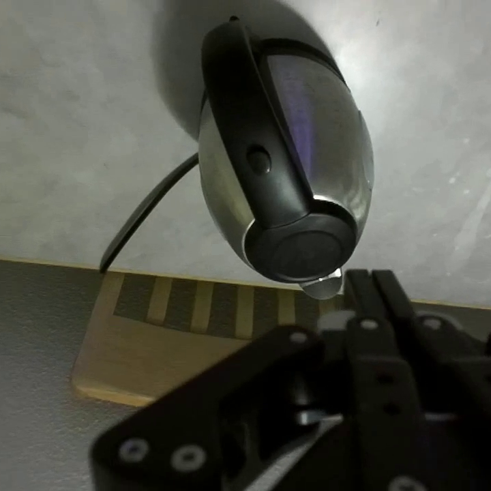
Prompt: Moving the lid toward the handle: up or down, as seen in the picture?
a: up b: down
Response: a

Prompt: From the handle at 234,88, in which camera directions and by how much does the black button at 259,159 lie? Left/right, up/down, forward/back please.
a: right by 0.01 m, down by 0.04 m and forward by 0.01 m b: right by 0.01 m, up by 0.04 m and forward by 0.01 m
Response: a

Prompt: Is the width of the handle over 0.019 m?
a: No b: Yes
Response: b

